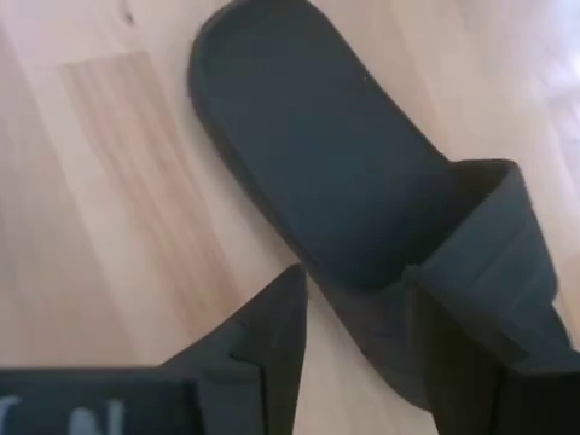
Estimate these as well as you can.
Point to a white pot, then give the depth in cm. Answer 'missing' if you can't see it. missing
